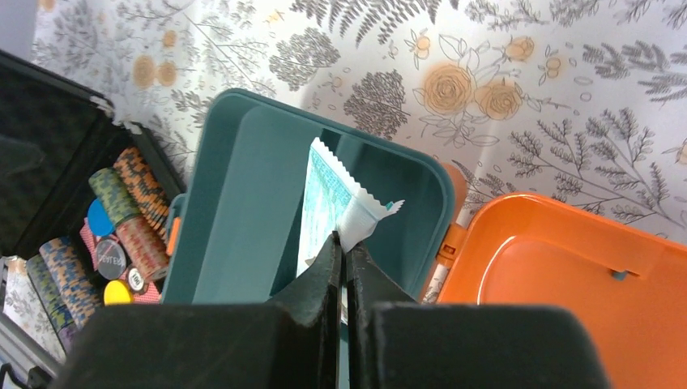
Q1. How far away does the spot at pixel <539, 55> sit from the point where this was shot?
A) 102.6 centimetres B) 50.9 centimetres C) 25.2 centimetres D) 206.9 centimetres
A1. C)

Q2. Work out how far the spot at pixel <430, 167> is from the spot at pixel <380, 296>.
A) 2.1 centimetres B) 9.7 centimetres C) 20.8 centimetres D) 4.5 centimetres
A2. B)

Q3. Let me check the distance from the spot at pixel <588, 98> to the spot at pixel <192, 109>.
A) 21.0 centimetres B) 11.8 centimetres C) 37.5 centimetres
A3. C)

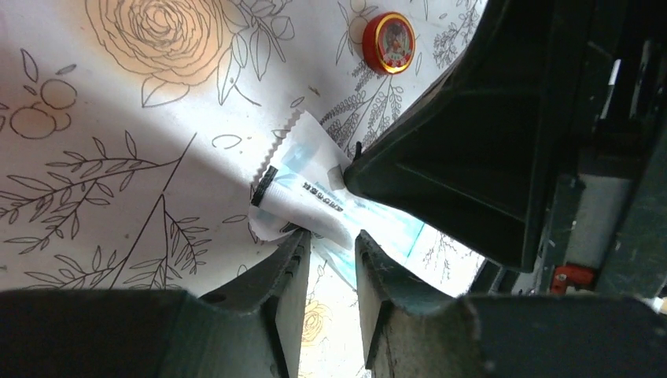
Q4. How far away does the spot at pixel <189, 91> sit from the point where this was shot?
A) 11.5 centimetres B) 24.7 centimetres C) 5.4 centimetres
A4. A)

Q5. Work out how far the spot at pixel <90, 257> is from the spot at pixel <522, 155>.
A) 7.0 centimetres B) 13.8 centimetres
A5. B)

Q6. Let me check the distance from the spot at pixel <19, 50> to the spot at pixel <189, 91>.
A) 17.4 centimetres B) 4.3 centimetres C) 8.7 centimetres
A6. B)

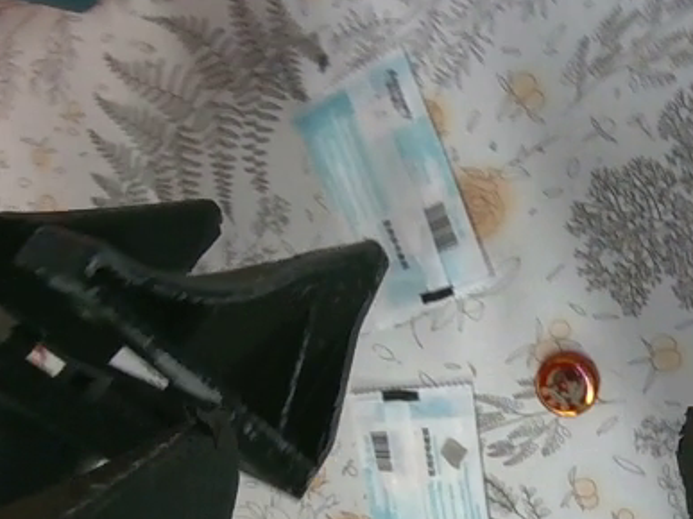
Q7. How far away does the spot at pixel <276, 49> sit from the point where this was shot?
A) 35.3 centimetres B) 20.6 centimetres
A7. A)

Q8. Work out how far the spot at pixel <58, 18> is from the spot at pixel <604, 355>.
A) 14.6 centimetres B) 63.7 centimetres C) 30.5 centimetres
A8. C)

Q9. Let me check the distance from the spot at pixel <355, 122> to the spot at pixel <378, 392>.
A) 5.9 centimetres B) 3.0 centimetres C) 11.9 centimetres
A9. C)

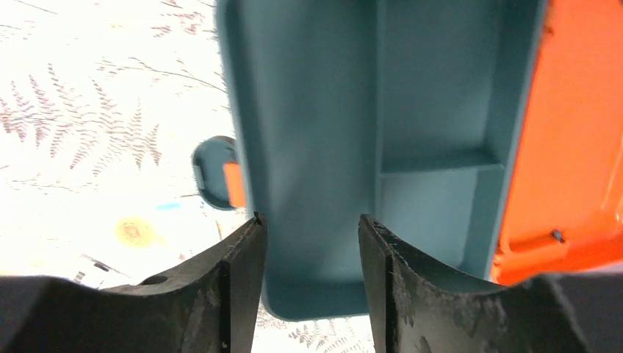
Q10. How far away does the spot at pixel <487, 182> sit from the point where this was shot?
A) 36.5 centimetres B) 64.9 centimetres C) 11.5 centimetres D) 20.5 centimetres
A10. D)

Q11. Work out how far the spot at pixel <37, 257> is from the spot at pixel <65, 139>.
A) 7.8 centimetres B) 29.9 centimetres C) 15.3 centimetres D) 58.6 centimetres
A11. C)

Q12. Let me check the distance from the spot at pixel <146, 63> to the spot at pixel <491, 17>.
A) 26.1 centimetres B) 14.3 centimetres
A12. A)

